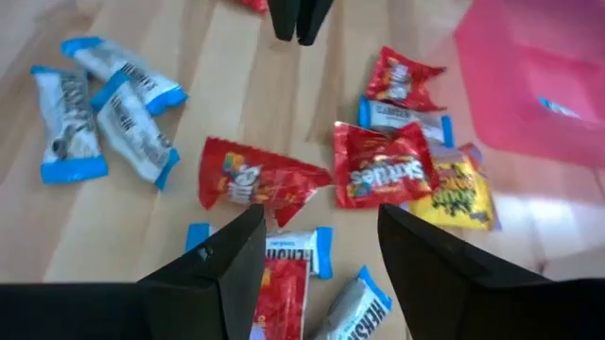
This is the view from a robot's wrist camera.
> If a card slides sideways across the lens and the crinkled red packet at 247,174 is still visible after the yellow packet at 458,206 is hidden, which side did the card come from, right or left?
Options: left | right
right
> Sweeping right in the camera image, does the gripper travel toward or away from the yellow packet at 458,206?
Options: toward | away from
toward
> A rangefinder aimed at the crinkled red packet at 247,174 accidentally measured the yellow packet at 458,206 instead. Is the resulting reading for the crinkled red packet at 247,174 too low or too high?
Options: too low | too high
too high
